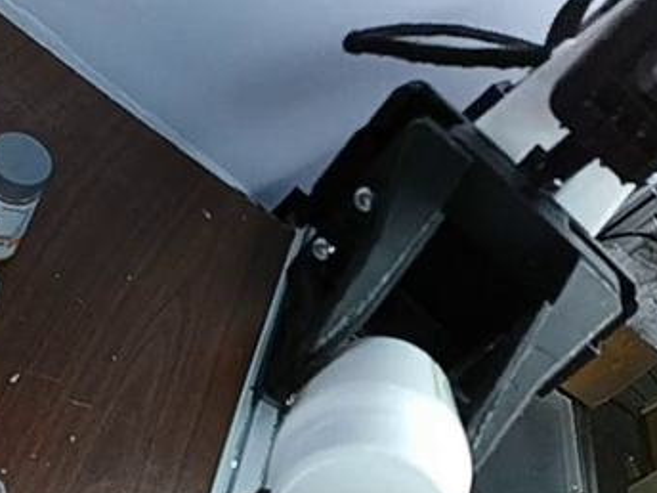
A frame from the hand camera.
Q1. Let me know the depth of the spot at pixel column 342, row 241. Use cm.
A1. The camera is 18.8 centimetres from the spot at pixel column 342, row 241.

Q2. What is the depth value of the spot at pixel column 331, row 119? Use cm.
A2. Its depth is about 75.6 centimetres.

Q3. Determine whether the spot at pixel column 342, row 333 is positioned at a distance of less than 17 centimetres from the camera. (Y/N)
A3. Y.

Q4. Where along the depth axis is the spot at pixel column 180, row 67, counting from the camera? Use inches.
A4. 29.3 inches, roughly.

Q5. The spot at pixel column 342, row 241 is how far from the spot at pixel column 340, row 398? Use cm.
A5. It's about 9.3 centimetres.

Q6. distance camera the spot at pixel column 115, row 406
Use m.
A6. 0.500 metres, roughly.

